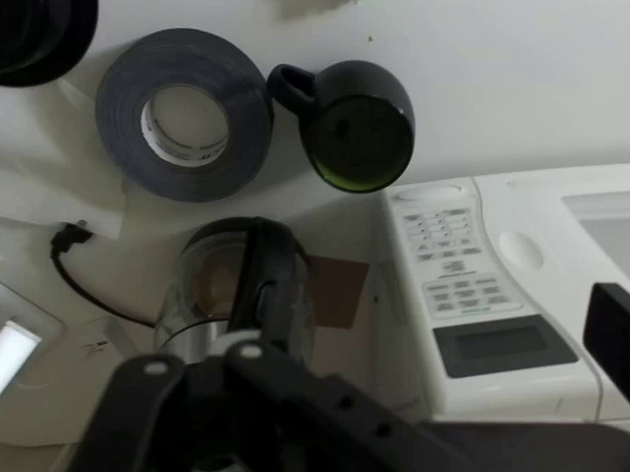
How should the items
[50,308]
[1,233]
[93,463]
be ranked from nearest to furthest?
[93,463]
[1,233]
[50,308]

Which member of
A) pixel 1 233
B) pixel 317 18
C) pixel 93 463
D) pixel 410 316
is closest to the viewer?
pixel 93 463

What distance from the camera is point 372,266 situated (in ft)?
2.069

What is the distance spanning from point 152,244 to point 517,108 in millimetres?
420

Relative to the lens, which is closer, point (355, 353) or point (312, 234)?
point (312, 234)

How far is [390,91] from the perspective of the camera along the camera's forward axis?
1.425ft

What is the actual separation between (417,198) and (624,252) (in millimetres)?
206

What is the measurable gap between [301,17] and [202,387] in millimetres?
434

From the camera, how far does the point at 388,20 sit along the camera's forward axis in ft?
1.587

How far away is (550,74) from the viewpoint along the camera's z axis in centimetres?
51.1

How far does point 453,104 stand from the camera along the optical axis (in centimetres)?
52.7

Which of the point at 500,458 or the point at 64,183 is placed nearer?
the point at 500,458

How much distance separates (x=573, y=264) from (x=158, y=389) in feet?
1.269

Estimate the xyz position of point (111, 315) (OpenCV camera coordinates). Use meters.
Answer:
(-0.248, 0.098, 0.663)

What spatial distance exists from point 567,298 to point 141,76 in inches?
15.21

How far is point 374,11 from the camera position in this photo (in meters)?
0.479

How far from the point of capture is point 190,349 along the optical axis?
1.469ft

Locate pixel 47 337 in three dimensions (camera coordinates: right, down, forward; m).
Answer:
(-0.325, 0.124, 0.663)

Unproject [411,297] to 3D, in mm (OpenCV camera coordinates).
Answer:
(74, 47, 405)

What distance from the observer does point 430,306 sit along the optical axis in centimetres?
38.8

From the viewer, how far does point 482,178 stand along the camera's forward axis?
543mm

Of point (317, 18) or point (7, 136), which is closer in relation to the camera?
point (317, 18)

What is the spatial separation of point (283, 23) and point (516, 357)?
0.347 meters
